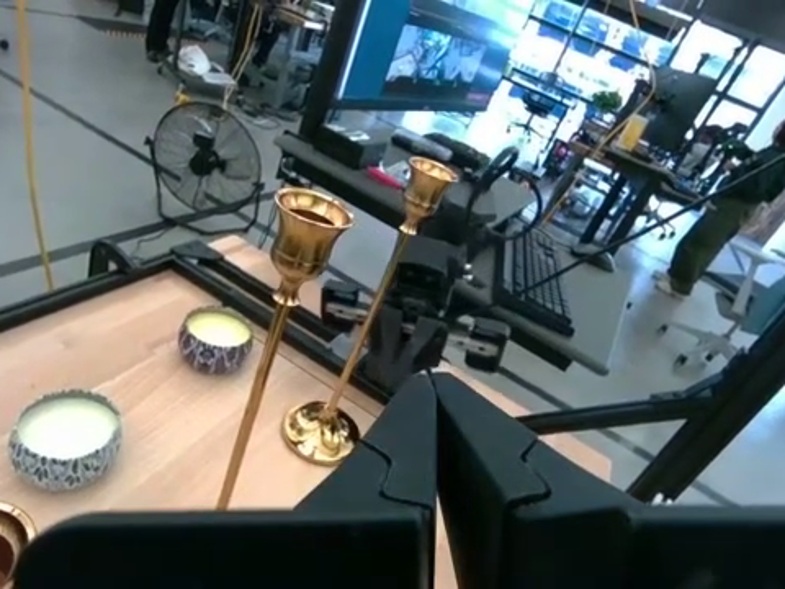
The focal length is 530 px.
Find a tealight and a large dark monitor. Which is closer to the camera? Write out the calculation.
Tealight: pixel (67, 434), depth ≈ 32.3 cm
Large dark monitor: pixel (430, 46), depth ≈ 112.1 cm
Comparison: 32.3 < 112.1
Closer to the camera: tealight
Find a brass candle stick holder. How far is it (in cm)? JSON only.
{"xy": [322, 434], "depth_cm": 43.8}
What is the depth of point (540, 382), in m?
2.52
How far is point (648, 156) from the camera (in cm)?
379.8
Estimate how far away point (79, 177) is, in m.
2.83
